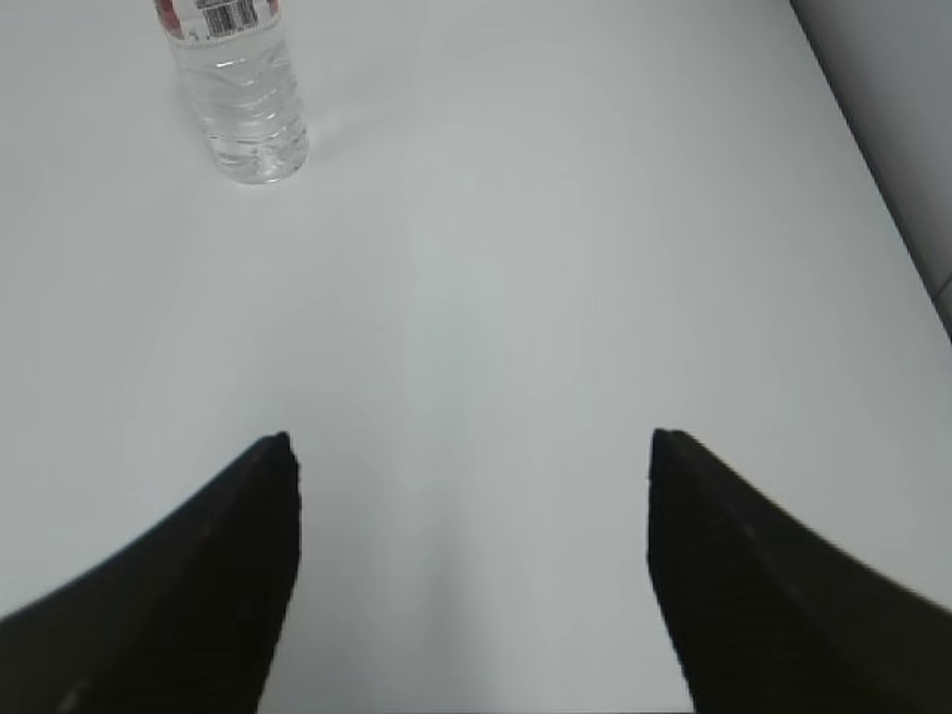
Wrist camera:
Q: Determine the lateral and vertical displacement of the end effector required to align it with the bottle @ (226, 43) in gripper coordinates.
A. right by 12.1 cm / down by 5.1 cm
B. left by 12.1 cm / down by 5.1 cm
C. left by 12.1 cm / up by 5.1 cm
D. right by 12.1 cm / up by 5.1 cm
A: C
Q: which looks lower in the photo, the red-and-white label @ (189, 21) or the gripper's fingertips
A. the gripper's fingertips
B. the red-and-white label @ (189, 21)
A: A
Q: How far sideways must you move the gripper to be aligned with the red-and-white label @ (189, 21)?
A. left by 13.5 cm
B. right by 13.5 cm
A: A
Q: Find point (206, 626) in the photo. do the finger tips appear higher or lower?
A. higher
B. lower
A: A
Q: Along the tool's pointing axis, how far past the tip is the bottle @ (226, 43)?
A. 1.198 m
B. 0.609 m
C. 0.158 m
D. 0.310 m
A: D
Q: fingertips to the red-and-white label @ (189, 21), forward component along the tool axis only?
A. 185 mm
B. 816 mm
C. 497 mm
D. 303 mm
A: D
